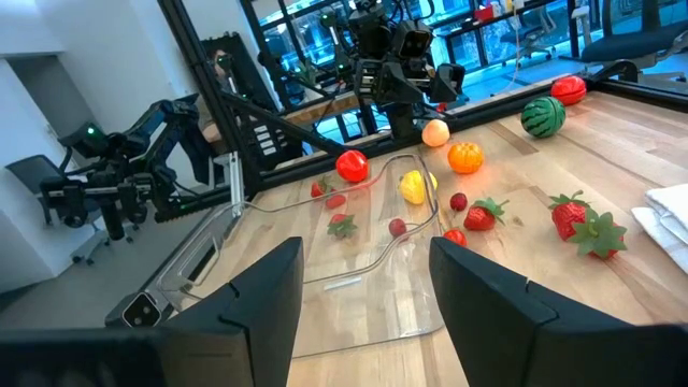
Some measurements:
Estimate the left/right move needed to align the gripper with the white cloth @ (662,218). I need it in centimeters.
=> 26.2 centimeters right
What is the current distance between the fingertips and the strawberry @ (486,211), in centimeters?
=> 31.8 centimeters
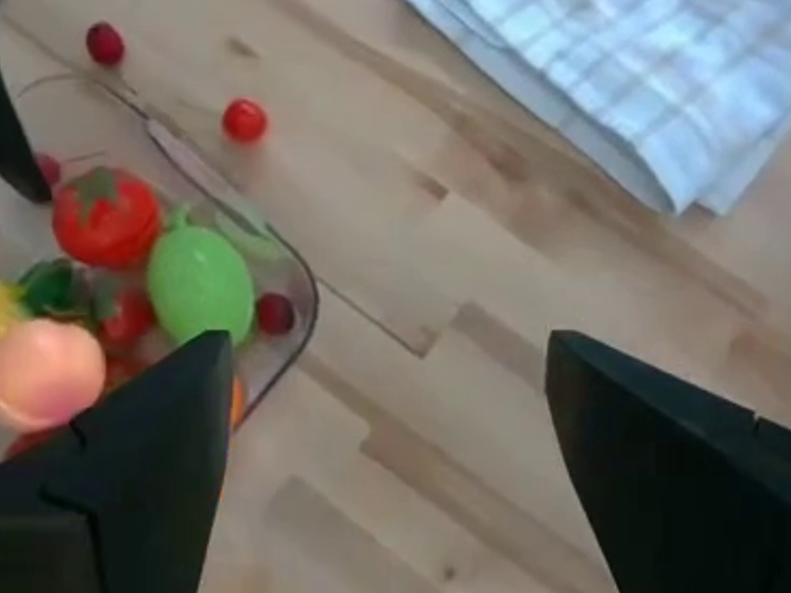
Estimate the left/right move needed to align the gripper with the red tomato @ (108,223). I need it in centimeters.
=> 12.6 centimeters left
What is the current distance between the fingertips and the lime-green fruit, in centimeters?
=> 25.1 centimeters
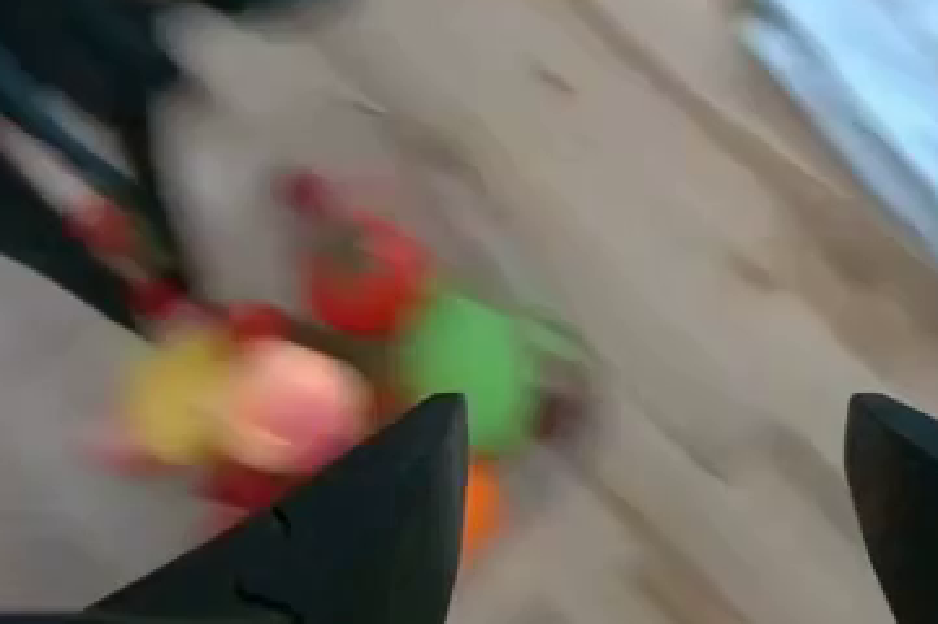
Estimate the left/right move needed to align the gripper with the red tomato @ (370,274). I need it in centimeters.
=> 10.6 centimeters left
